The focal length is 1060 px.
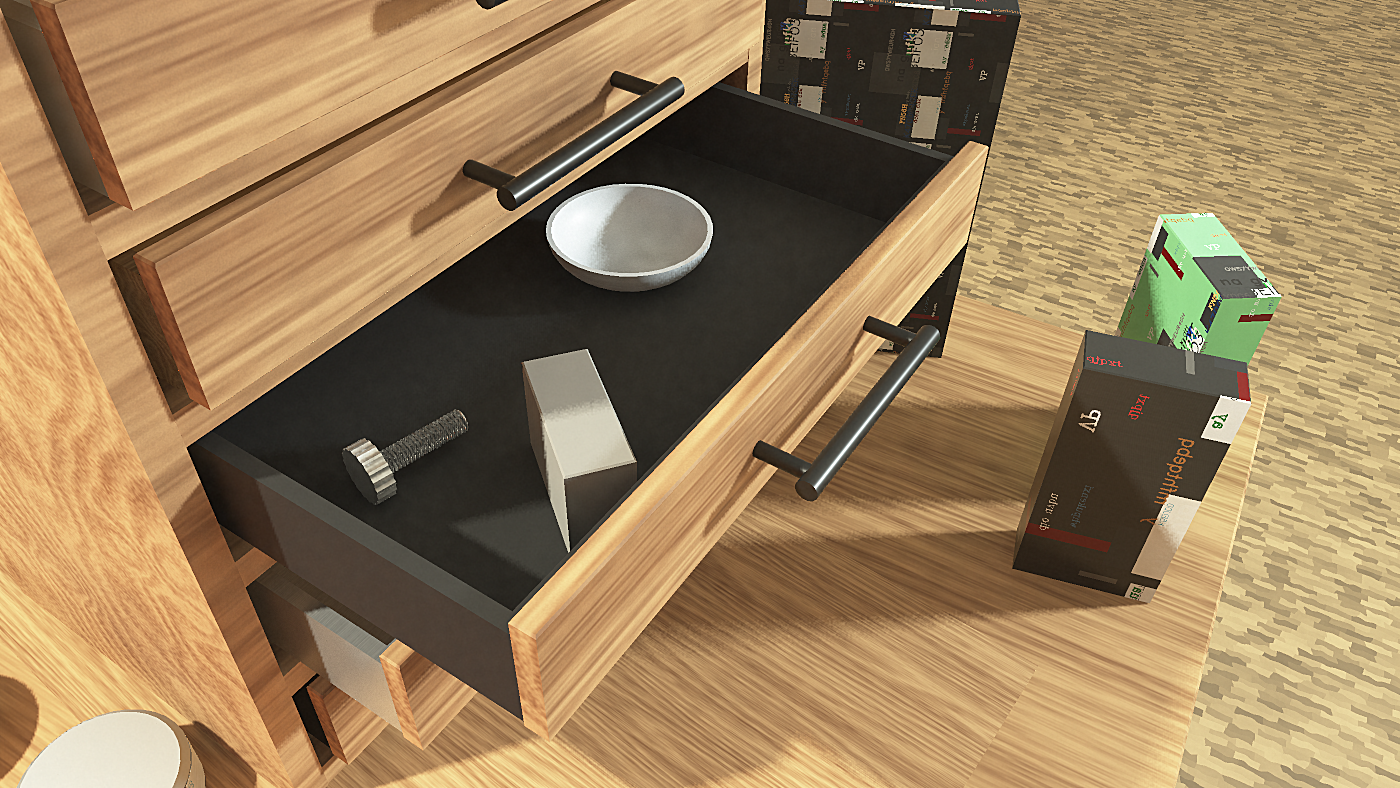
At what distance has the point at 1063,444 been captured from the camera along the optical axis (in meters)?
0.623

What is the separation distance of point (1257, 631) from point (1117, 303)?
32.65 inches

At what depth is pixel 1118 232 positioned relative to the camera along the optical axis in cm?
244.7

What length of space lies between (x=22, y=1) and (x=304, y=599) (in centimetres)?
28.2

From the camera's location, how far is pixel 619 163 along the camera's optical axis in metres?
0.701

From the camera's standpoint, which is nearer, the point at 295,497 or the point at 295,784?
the point at 295,497

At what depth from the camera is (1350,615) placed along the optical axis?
65.19 inches

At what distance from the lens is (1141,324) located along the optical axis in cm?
72.8

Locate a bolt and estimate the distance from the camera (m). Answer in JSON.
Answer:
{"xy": [392, 459], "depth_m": 0.471}

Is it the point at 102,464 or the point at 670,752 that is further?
the point at 670,752

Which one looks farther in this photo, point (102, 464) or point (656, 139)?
point (656, 139)

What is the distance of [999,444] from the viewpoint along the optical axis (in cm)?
79.1

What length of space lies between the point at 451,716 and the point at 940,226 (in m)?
0.356

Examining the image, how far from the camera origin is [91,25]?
11.90 inches

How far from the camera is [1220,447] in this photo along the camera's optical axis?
1.939 feet

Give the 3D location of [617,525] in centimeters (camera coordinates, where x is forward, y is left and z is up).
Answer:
(38.5, 3.0, -4.8)

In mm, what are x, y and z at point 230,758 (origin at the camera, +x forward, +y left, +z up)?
(590, 261, -203)

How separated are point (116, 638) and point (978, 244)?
209.5cm
